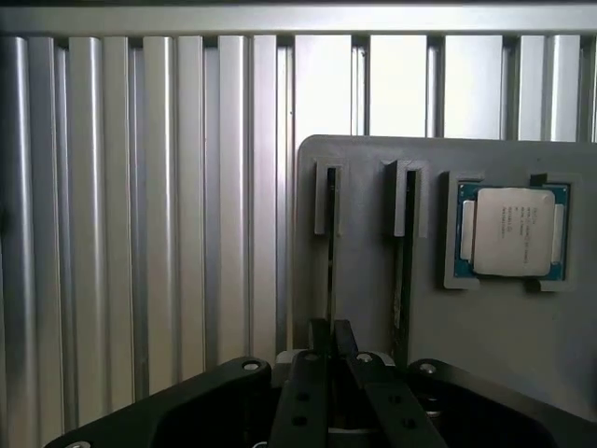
(1) Does the width of the processor chip located at column 513, row 217 exceed 0.7 inches?
Solution: Yes.
(2) How far does the processor chip located at column 513, row 217 lie from the point of view of this shot?
Solution: 6.8 inches.
